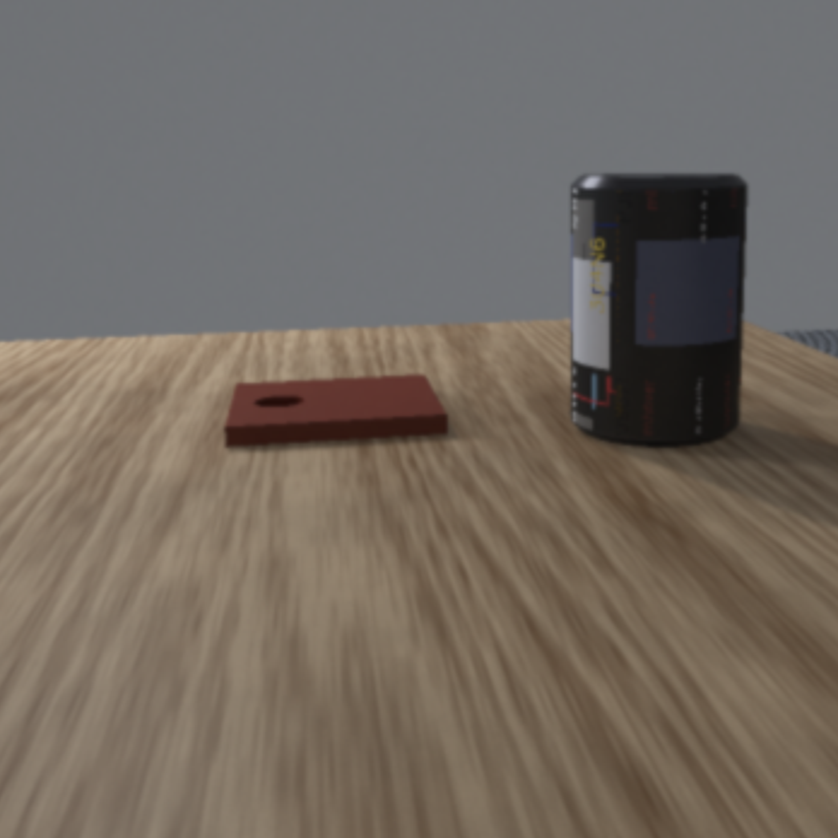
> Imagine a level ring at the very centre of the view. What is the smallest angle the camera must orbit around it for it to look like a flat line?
15 deg
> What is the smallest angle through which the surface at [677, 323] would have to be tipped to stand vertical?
0 deg
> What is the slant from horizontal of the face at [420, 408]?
2 deg
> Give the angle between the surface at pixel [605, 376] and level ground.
90 deg
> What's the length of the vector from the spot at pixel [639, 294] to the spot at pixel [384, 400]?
13.3 centimeters
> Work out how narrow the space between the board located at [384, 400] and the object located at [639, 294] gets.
5.4 centimeters
